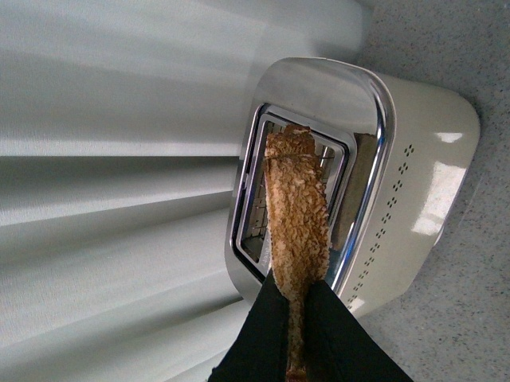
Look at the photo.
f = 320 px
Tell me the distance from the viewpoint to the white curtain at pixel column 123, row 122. ~332 mm
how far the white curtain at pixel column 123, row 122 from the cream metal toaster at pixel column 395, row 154 ~266 mm
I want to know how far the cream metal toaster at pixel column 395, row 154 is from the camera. ~211 mm
